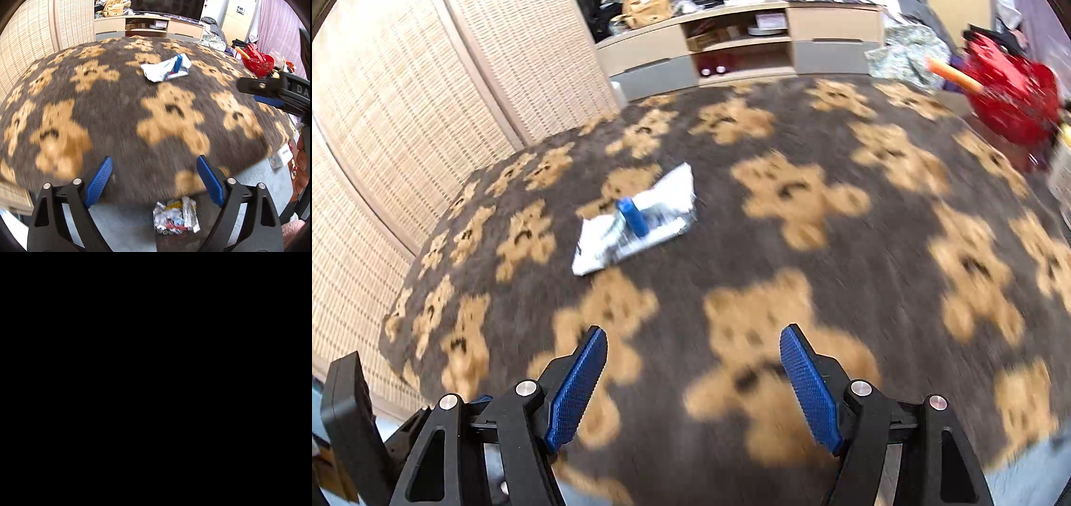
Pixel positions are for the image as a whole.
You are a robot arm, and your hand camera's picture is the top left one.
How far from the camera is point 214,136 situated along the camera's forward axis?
0.511 ft

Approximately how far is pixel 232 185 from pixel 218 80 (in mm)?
272

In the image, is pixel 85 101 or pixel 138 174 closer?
pixel 138 174

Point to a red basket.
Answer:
(257, 62)

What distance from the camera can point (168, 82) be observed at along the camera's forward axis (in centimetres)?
21.3

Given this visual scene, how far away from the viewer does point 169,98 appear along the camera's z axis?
188mm

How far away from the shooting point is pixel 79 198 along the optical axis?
5.2 cm

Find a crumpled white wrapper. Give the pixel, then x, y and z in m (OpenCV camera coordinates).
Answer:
(165, 70), at (0.018, -0.101, 0.207)

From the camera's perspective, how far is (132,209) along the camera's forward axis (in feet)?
0.321

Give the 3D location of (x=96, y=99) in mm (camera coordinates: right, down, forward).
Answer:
(-93, -41, 170)

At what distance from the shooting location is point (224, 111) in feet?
0.620

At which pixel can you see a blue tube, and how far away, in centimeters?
[178,63], 20.5 centimeters

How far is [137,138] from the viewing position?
0.141 m

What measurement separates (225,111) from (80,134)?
23.5cm

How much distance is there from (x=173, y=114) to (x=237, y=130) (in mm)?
116

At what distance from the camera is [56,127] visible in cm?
13.1

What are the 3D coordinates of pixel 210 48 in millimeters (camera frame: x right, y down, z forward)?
(272, -375, 456)

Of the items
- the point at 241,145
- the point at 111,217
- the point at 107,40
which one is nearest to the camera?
the point at 111,217

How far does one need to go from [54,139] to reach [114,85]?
0.434ft

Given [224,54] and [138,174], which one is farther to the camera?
[224,54]
